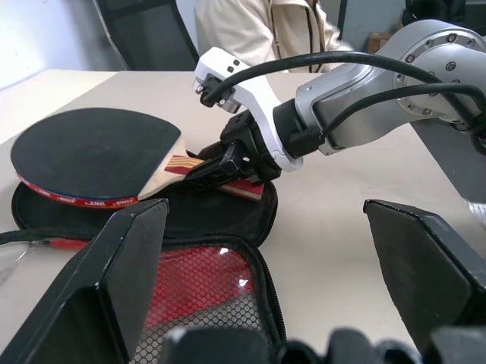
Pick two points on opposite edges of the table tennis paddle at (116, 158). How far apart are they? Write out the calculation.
Real size ≈ 16.8 cm
Endpoints: (11, 158), (190, 158)
Size in pixels = 190 - 11 = 179 px
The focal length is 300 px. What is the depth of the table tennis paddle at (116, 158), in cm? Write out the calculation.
Depth = focal length × real size / size in pixels = 300 × 16.8 / 179 = 28.2 cm
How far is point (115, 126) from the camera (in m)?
0.35
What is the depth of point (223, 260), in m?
0.24
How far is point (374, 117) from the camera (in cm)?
21.4
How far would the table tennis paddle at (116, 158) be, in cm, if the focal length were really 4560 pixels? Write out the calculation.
Depth = focal length × real size / size in pixels = 4560 × 16.8 / 179 = 428.0 cm
